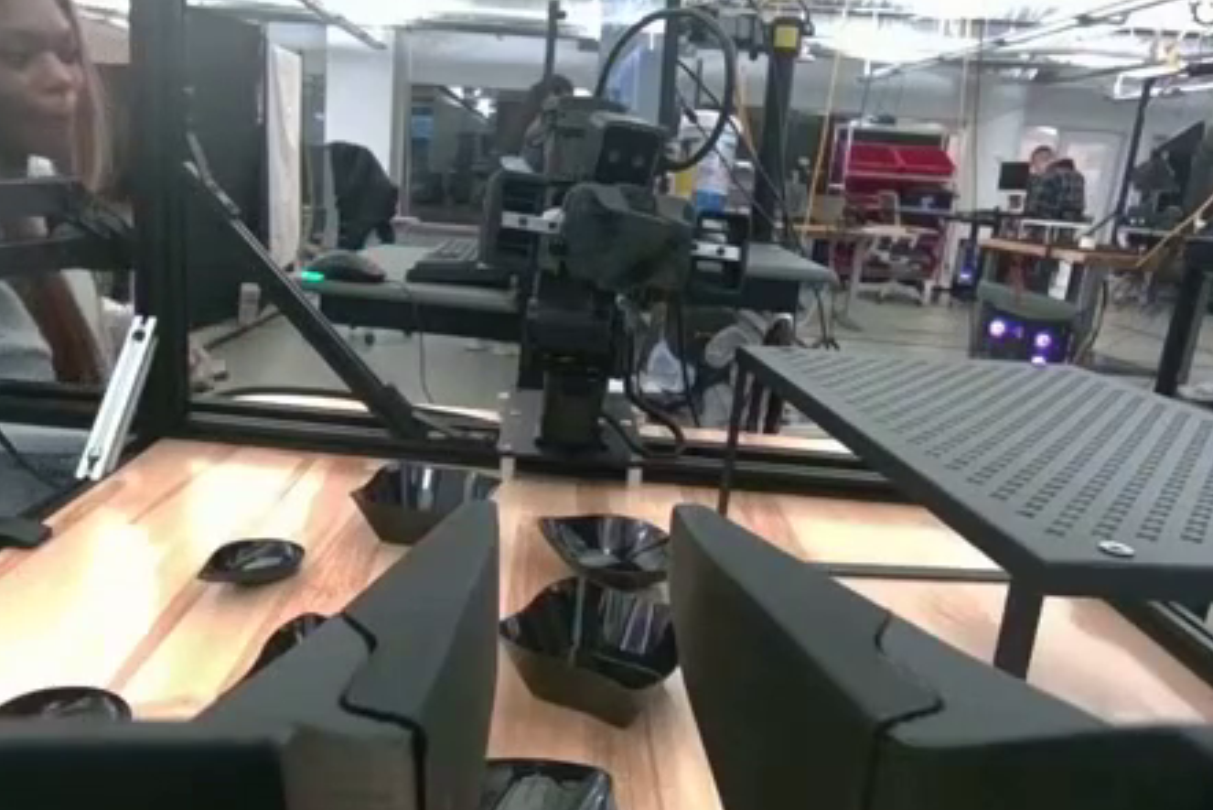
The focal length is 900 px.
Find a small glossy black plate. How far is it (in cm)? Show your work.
Location: (253, 561)
Opposite edges: (209, 561), (300, 561)
Span in the image = 300 - 209 = 91 px
Real span ≈ 5.0 cm
Distance from the camera = focal length * real span / span in the image = 900 * 5.0 / 91 = 49.5 cm
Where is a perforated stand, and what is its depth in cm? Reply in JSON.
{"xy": [1123, 495], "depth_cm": 34.9}
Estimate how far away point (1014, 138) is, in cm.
432.2
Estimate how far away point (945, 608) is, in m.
0.53
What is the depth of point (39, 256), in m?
0.78
